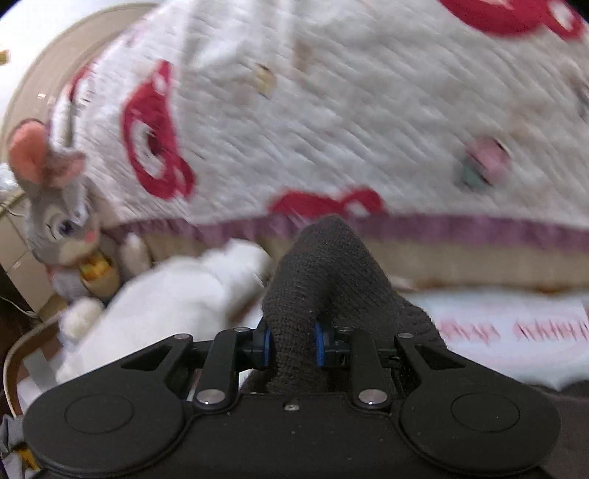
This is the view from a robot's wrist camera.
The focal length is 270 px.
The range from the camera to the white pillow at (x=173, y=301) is 38 centimetres.
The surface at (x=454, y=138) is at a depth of 26 centimetres.
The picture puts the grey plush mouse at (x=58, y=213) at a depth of 39 centimetres.
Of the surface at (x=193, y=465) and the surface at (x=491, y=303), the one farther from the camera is the surface at (x=491, y=303).
